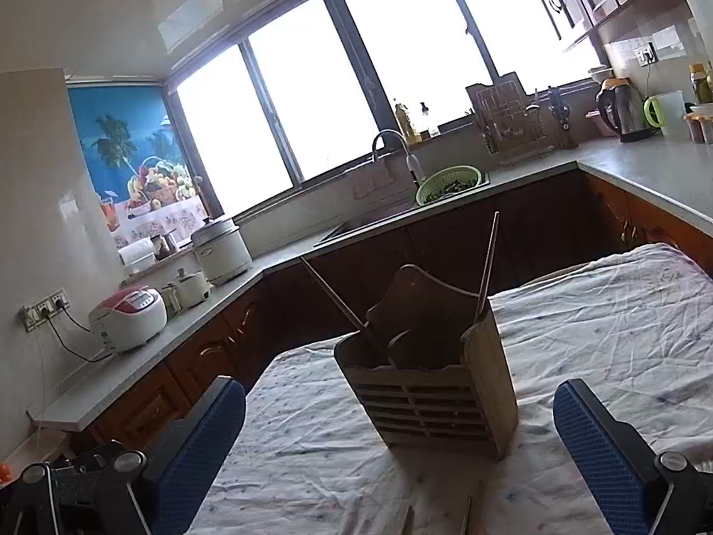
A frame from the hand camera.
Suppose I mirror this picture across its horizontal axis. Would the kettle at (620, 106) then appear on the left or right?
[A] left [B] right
B

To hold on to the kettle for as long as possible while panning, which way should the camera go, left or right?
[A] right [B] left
A

